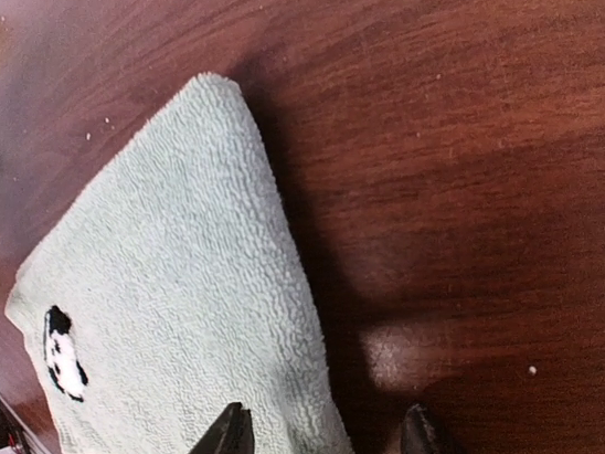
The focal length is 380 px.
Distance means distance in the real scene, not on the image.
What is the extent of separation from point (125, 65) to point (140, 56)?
1.3cm

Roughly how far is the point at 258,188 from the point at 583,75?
86 millimetres

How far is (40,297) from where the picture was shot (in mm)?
201

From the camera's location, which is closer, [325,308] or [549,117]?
[549,117]

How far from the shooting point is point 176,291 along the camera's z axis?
0.122m

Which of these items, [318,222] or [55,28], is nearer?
[318,222]

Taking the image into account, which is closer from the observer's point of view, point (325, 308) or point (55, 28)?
point (325, 308)

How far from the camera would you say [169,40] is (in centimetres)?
13.4

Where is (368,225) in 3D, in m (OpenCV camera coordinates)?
(0.017, 0.000, 0.096)

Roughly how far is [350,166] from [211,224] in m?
0.043

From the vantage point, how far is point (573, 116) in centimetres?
6.6

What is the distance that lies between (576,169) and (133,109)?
163mm

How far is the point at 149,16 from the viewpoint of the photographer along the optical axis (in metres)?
0.141

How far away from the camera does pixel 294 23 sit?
0.103 meters

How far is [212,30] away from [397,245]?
0.325 ft

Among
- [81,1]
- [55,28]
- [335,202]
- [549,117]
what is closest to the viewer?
[549,117]

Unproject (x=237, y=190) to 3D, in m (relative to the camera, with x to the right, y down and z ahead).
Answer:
(-0.017, -0.010, 0.099)

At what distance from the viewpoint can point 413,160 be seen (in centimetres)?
8.8

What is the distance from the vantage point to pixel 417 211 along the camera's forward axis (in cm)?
8.9

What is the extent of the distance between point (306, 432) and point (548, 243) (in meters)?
0.080

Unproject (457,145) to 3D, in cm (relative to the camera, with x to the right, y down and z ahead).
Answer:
(3.7, -1.9, 8.2)

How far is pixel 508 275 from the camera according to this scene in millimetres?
78

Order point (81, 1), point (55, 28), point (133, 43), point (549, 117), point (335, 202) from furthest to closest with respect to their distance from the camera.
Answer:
point (55, 28), point (81, 1), point (133, 43), point (335, 202), point (549, 117)
